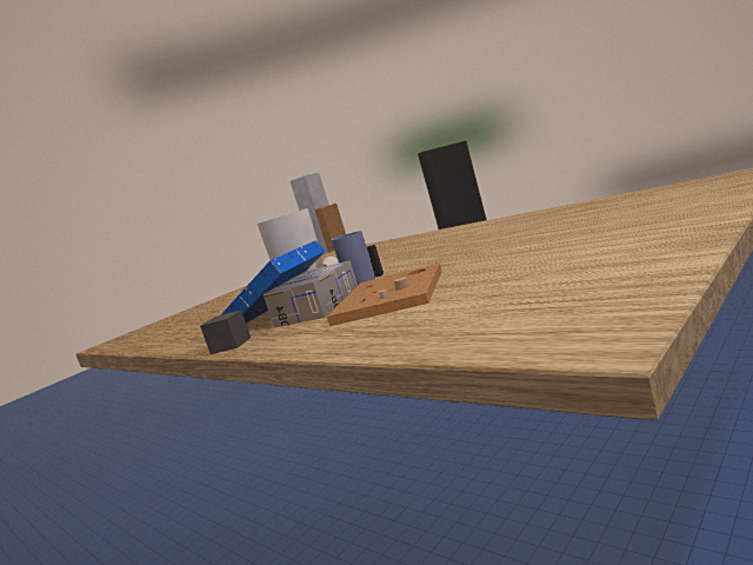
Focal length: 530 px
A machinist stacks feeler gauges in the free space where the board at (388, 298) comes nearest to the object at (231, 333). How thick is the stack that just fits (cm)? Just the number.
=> 12.8
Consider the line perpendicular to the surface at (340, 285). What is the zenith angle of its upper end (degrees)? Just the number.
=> 90
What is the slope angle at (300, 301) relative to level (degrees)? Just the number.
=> 90
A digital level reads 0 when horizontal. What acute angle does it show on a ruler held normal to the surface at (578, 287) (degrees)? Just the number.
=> 90
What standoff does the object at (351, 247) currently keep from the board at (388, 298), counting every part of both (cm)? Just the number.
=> 3.1
